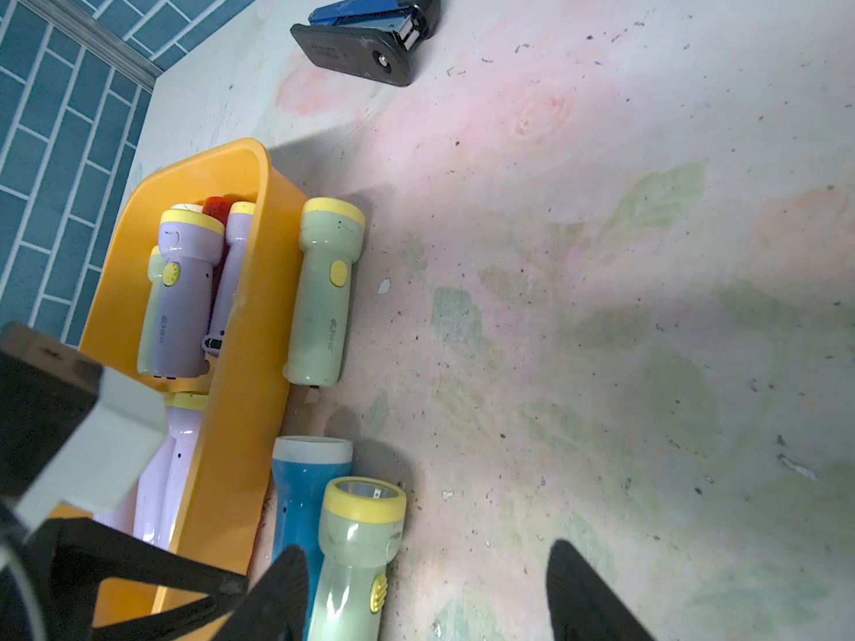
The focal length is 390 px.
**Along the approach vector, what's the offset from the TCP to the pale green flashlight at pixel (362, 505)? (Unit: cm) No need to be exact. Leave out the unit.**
8

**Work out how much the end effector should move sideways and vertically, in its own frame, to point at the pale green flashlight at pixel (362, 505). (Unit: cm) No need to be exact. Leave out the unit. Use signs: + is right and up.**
(-3, -7)

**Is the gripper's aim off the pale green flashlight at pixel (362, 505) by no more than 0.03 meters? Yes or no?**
No.

